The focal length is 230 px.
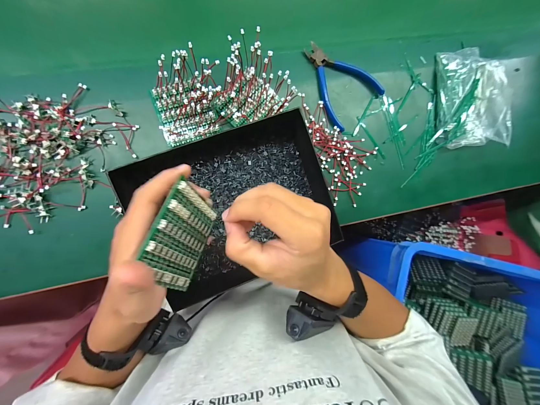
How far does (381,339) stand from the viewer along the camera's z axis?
28.5 cm

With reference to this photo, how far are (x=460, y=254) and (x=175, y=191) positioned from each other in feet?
1.85

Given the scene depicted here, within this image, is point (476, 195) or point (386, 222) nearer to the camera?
point (476, 195)

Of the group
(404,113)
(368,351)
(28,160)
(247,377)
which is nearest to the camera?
(247,377)

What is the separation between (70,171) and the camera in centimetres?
31.5

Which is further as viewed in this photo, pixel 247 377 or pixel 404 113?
pixel 404 113

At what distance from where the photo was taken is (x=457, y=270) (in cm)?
66.7

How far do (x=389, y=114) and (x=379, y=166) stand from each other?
95mm

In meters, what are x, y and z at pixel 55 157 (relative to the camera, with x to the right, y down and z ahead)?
(-0.302, -0.064, 0.321)

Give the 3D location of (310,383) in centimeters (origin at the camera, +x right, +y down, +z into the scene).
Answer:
(3.6, 15.7, 19.9)

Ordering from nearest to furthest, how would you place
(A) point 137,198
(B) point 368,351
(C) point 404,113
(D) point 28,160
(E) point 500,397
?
(A) point 137,198, (B) point 368,351, (D) point 28,160, (C) point 404,113, (E) point 500,397

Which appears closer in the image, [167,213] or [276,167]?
[167,213]

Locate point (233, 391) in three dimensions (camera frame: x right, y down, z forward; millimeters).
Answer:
(-31, 161, 195)

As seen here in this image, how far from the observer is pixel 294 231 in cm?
16.1

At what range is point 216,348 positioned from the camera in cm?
24.1

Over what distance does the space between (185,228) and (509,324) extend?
948 mm

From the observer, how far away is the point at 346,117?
0.39m

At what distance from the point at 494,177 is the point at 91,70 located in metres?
0.72

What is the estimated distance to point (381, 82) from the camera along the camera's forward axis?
400 mm

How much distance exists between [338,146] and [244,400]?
34.8 centimetres

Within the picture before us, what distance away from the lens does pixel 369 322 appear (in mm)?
296

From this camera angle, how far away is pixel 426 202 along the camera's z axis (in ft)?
1.36

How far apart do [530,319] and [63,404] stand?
105.8 centimetres
